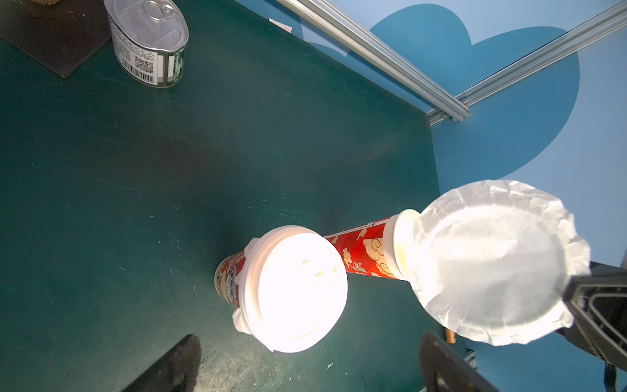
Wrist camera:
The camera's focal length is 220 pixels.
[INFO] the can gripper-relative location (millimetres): left: 168, up: 128 and forward: 216
